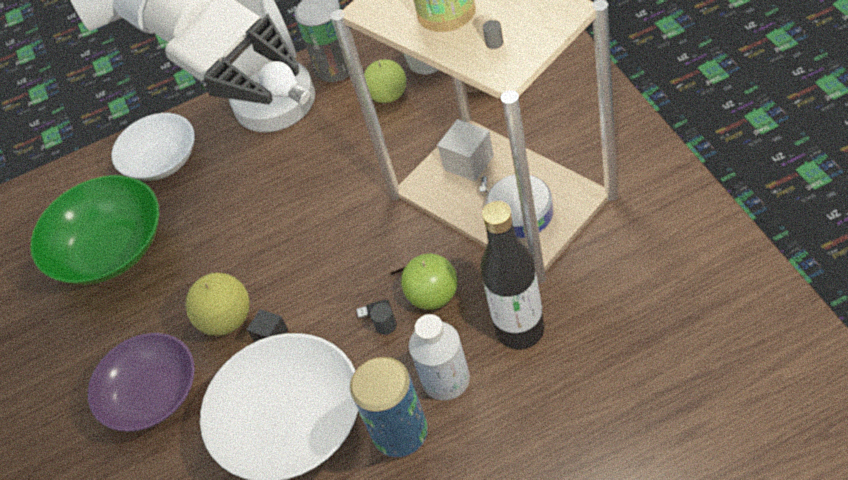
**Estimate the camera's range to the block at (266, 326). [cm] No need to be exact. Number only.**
133

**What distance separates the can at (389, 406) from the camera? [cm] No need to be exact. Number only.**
113

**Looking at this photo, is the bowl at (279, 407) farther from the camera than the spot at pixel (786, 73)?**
no

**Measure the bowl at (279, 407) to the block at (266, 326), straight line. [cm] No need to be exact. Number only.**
10

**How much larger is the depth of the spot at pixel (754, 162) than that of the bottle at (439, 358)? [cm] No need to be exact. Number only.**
102

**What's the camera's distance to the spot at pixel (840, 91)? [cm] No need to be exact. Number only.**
229

